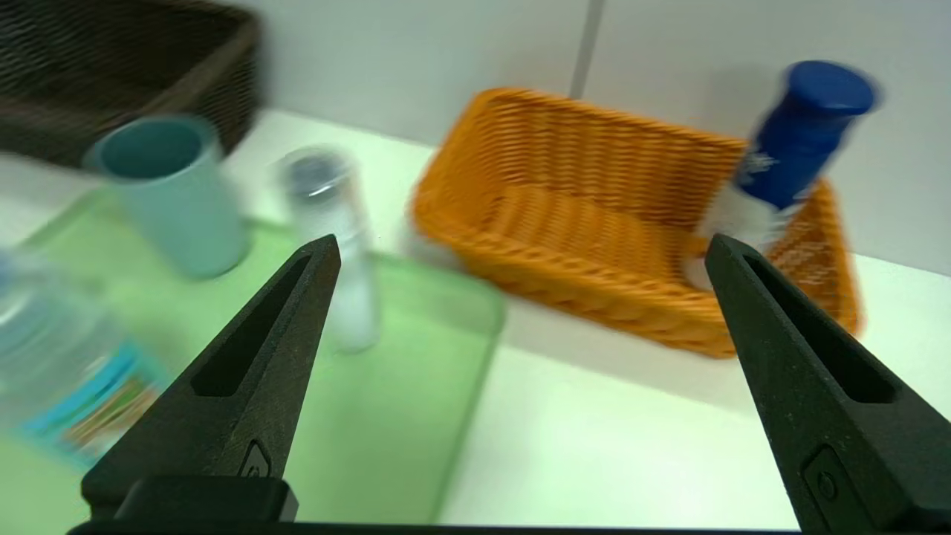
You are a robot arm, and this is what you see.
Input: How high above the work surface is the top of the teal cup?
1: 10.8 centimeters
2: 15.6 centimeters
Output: 1
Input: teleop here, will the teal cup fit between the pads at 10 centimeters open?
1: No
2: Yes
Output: 2
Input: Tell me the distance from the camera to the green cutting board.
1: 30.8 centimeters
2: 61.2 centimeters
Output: 1
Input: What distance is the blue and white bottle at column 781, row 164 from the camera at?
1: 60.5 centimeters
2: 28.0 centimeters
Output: 2
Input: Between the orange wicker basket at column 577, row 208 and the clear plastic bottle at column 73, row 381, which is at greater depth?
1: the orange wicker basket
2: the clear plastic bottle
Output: 1
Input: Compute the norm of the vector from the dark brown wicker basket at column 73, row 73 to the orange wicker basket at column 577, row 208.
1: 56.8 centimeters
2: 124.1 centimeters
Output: 1
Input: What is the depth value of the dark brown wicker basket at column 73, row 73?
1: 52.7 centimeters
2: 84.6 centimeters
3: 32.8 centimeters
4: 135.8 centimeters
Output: 1
